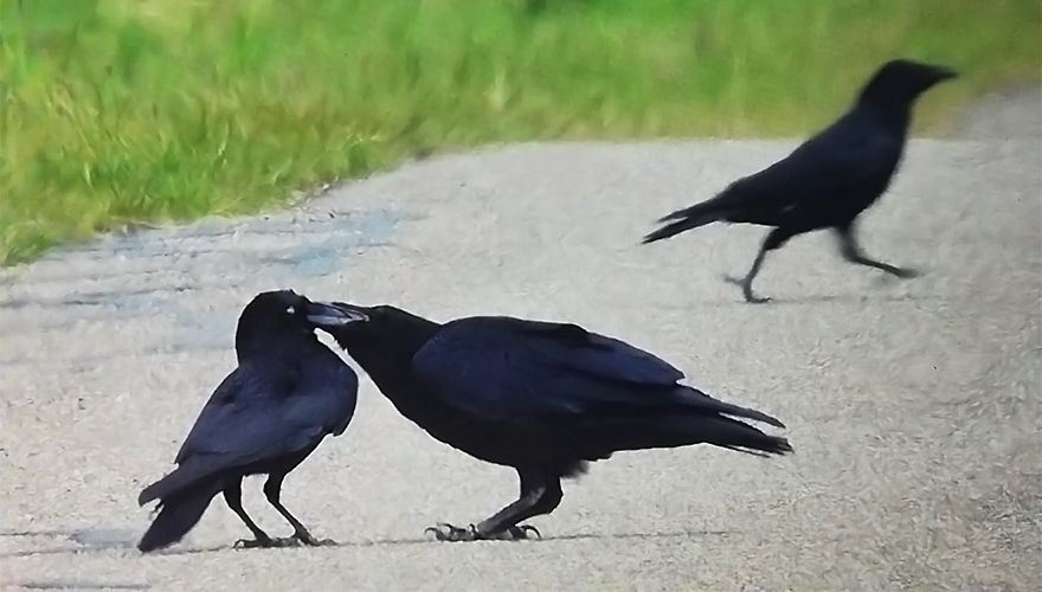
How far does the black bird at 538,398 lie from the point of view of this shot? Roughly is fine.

about 1.6 meters

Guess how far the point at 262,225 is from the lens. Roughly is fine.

about 1.6 meters

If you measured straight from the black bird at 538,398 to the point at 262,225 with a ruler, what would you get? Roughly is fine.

about 0.3 meters

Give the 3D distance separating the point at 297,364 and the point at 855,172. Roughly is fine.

about 0.5 meters

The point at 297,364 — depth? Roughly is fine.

about 1.6 meters

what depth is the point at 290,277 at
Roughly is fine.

about 1.6 meters

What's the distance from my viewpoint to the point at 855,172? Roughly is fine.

about 1.6 meters

